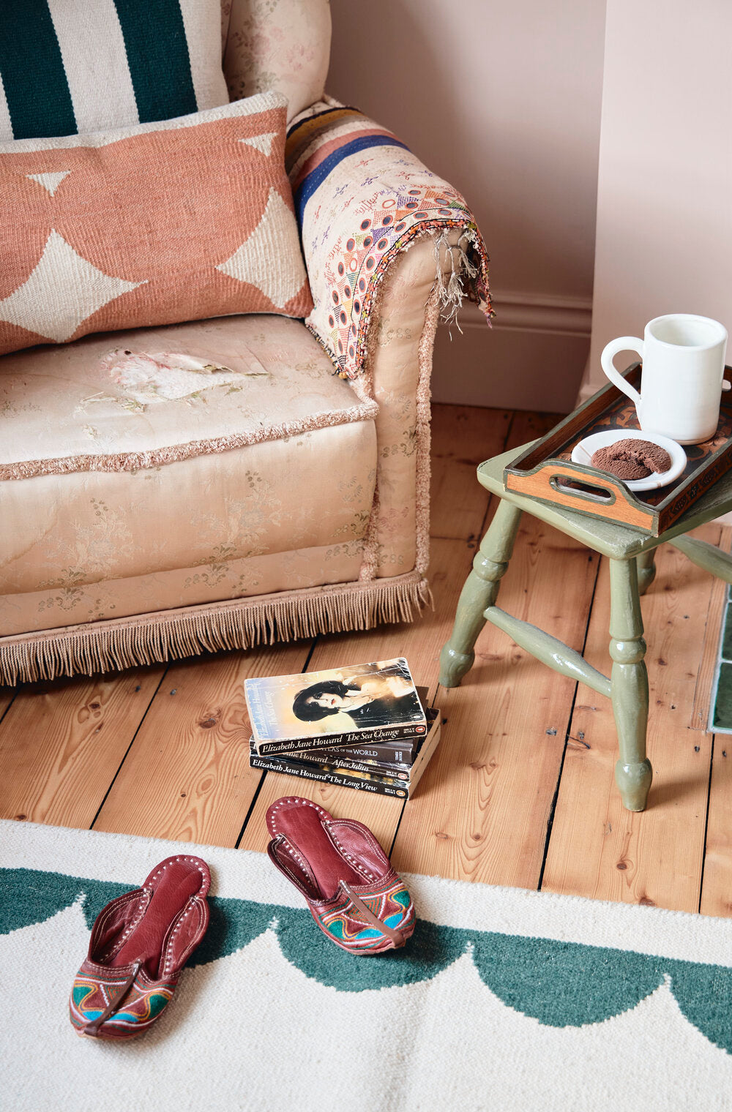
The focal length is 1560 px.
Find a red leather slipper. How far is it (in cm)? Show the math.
Pixel: (140, 949)
Endpoints: (89, 1034), (198, 859)
Span in pixels = sqrt((198 - 89)^2 + (1034 - 859)^2) = 206 px
Actual span ≈ 19.2 cm
Distance = focal length * actual span / span in pixels = 1560 * 19.2 / 206 = 145.4 cm
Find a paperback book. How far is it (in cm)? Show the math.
Pixel: (359, 775)
Endpoints: (252, 767), (427, 761)
Span in pixels = sqrt((427 - 252)^2 + (767 - 761)^2) = 175 px
Actual span ≈ 18.2 cm
Distance = focal length * actual span / span in pixels = 1560 * 18.2 / 175 = 162.2 cm
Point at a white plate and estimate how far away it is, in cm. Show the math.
Pixel: (633, 434)
Endpoints: (575, 444), (684, 466)
Span in pixels = sqrt((684 - 575)^2 + (466 - 444)^2) = 111 px
Actual span ≈ 10.8 cm
Distance = focal length * actual span / span in pixels = 1560 * 10.8 / 111 = 151.8 cm
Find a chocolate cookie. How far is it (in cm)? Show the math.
Pixel: (632, 459)
Endpoints: (592, 458), (670, 459)
Span in pixels = sqrt((670 - 592)^2 + (459 - 458)^2) = 78 px
Actual span ≈ 7.4 cm
Distance = focal length * actual span / span in pixels = 1560 * 7.4 / 78 = 148.0 cm
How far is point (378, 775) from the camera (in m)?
1.61
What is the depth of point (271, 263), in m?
1.80
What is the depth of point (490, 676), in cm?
176.5
